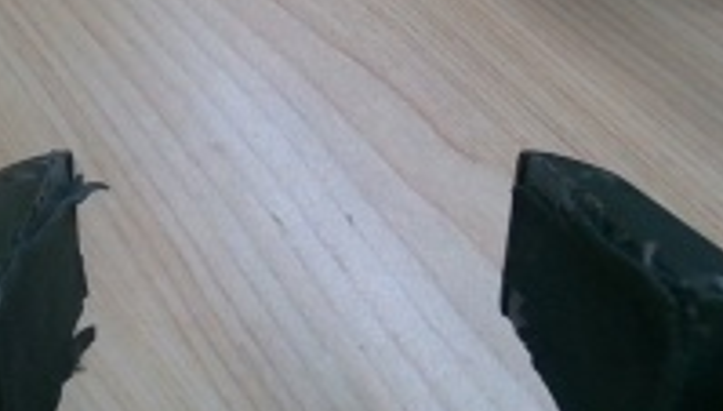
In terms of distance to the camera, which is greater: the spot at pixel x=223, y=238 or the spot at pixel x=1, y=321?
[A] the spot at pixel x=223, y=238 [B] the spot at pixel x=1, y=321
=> A
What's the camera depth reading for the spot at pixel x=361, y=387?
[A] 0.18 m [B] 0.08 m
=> A
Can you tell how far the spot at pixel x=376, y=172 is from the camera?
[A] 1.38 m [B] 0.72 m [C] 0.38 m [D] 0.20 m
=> D
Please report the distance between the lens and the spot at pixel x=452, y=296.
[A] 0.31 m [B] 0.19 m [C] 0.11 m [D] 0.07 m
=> B
